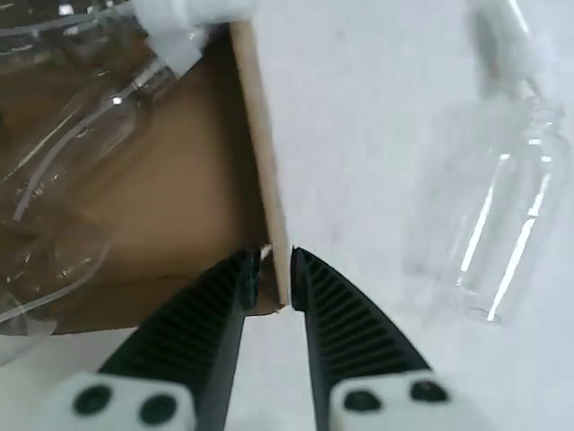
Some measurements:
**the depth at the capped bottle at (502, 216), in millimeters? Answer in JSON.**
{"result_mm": 230}

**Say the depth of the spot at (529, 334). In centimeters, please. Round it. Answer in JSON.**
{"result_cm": 25}

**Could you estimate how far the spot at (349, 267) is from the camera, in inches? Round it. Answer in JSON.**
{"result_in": 9}

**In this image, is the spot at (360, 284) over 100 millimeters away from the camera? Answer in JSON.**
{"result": true}

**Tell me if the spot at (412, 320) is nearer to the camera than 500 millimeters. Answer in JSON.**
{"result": true}

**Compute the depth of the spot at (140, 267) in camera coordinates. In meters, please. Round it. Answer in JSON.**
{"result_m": 0.23}

